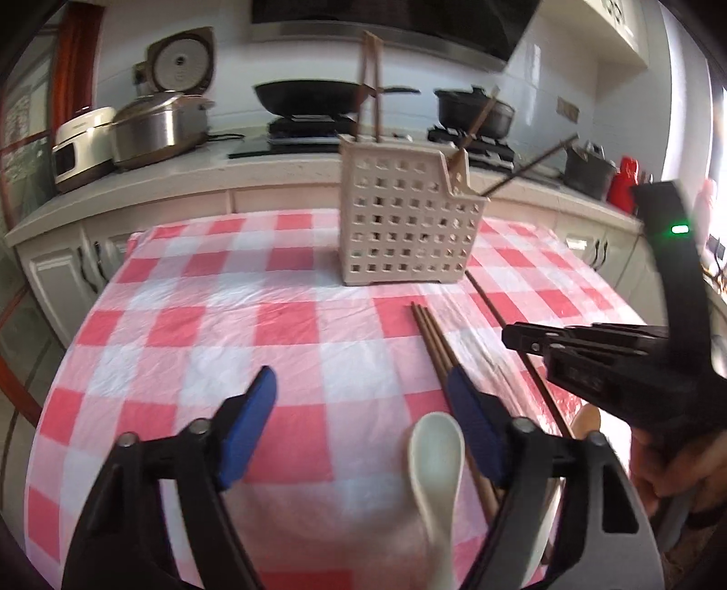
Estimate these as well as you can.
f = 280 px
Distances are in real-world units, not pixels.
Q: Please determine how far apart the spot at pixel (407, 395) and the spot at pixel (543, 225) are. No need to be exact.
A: ~24 inches
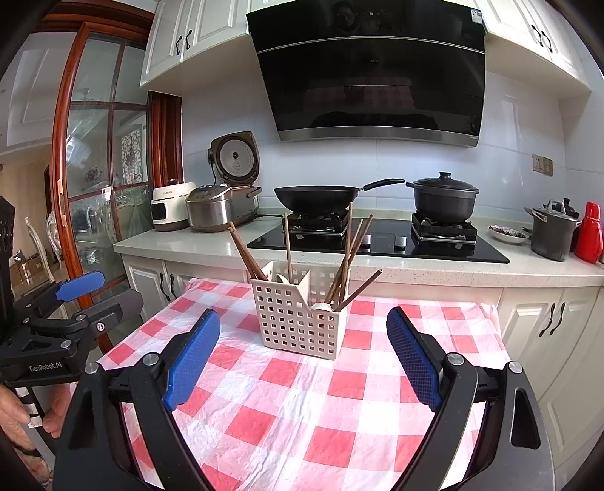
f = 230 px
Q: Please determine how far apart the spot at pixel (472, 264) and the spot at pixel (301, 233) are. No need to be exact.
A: ~22 inches
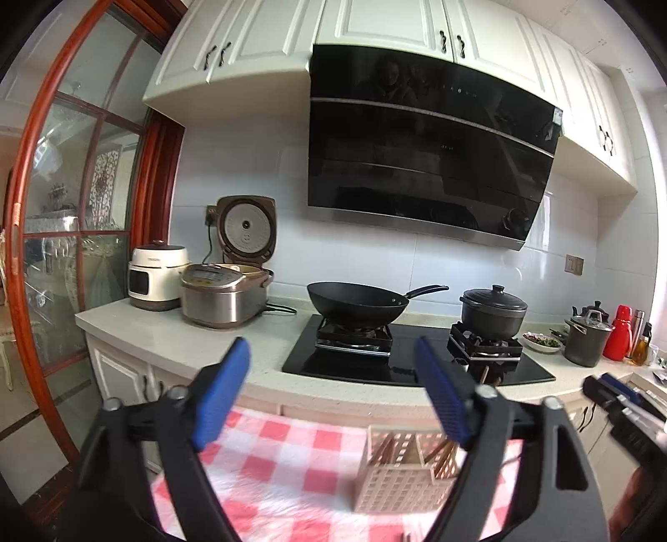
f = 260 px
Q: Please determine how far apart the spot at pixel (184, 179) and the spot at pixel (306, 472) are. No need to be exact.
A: ~50 inches
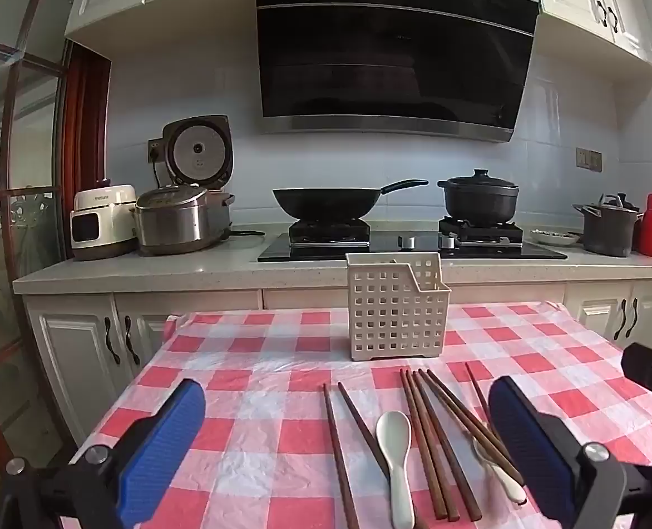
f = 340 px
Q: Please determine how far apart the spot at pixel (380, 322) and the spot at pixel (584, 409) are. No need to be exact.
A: ~12 inches
